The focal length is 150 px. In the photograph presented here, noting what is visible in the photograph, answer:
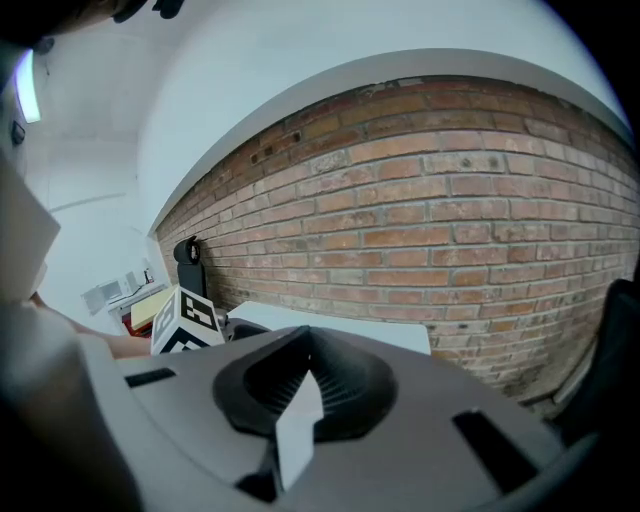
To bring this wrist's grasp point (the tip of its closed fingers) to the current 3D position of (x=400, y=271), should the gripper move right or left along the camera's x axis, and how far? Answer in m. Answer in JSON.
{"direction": "right", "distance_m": 0.235}

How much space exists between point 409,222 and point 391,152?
181 mm

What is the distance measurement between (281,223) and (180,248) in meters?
0.71

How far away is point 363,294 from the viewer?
45.0 centimetres

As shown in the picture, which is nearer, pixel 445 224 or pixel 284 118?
pixel 445 224

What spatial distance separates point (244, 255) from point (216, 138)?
473mm

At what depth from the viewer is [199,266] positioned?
0.67 metres

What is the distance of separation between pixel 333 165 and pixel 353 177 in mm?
67

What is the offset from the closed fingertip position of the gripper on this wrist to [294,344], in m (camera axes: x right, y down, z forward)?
(-0.008, 0.007, -0.015)

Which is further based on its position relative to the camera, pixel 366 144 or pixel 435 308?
pixel 435 308

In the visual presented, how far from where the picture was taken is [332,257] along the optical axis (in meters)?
0.46

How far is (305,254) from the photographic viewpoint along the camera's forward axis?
1.647 feet

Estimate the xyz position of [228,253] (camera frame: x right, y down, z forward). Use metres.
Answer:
(-0.448, -0.007, 0.697)

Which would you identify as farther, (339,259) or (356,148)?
(339,259)

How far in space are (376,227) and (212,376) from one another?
41.1cm

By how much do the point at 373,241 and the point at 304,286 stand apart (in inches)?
11.45

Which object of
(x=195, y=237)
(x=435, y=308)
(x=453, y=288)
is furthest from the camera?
(x=195, y=237)

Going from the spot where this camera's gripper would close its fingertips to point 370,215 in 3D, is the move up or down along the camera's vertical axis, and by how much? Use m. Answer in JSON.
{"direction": "up", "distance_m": 0.157}

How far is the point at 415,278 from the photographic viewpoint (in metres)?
0.37

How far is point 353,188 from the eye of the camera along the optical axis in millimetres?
379

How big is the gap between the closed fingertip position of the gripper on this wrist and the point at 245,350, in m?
0.05

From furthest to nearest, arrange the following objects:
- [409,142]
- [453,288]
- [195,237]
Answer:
[195,237], [453,288], [409,142]

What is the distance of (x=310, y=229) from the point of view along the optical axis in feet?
1.53

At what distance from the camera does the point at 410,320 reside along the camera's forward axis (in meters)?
0.40

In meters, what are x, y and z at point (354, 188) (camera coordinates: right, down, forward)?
(0.099, -0.178, 0.378)

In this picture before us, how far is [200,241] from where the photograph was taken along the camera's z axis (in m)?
0.81

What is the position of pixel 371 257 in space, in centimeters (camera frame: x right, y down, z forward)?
(15.1, 0.7, 41.0)
